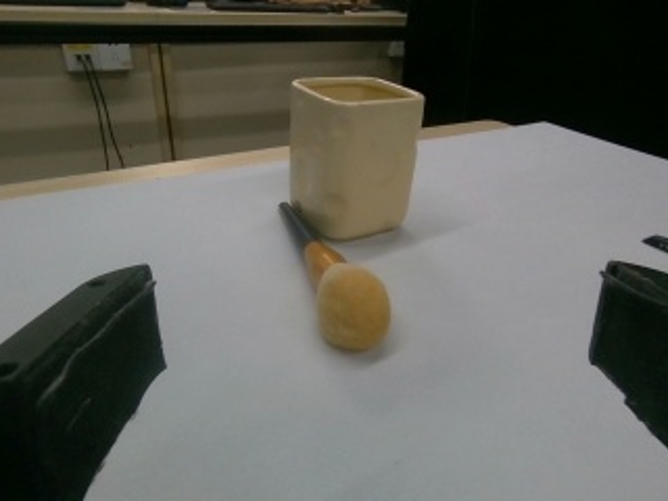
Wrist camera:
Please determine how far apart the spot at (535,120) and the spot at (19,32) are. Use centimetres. 131.2 cm.
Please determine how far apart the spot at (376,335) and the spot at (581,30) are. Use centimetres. 122.3 cm.
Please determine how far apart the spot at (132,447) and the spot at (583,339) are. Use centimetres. 25.2 cm.
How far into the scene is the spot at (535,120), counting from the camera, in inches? 52.2 in.
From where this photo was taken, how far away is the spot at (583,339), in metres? 0.273 m.
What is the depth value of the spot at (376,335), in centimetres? 24.5 cm.
